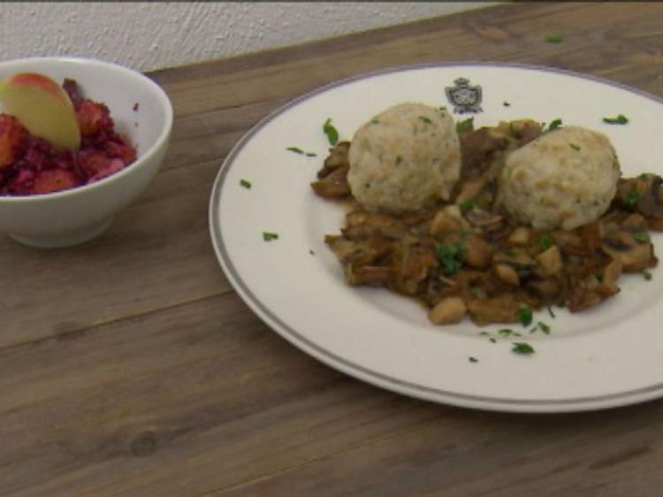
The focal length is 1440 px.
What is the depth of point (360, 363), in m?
0.70
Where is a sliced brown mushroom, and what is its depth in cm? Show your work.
Position in the image: (628, 251)
Endpoints: (605, 238), (652, 264)
Apparent size = sqrt((652 - 605)**2 + (264 - 238)**2) = 54 px
True size ~ 2.9 cm
Depth = focal length * true size / apparent size = 1440 * 2.9 / 54 = 77.3 cm
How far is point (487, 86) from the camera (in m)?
0.93
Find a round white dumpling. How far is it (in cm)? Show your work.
Position in the image: (560, 179)
Endpoints: (499, 201), (616, 158)
Apparent size = sqrt((616 - 499)**2 + (201 - 158)**2) = 125 px
True size ~ 6.7 cm
Depth = focal length * true size / apparent size = 1440 * 6.7 / 125 = 77.2 cm
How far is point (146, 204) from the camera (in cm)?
86.5
